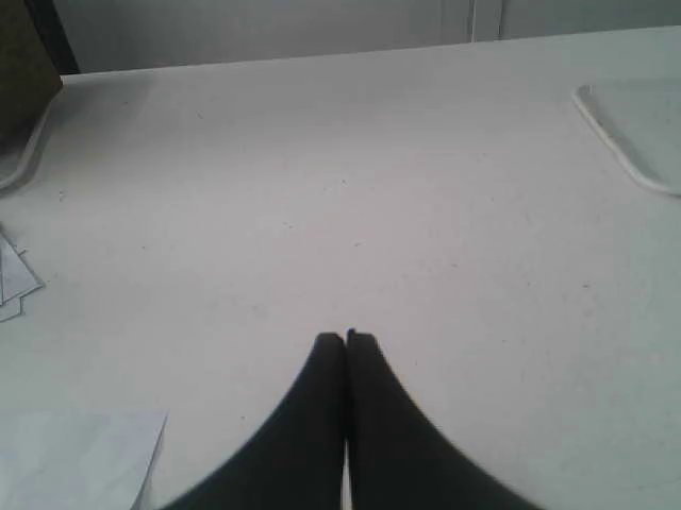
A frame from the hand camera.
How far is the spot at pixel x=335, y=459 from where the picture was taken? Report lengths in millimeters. 72
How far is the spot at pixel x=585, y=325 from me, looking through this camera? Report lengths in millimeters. 305
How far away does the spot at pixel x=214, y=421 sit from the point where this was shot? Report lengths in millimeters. 270
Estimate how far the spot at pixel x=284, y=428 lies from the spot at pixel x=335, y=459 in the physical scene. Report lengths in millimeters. 10
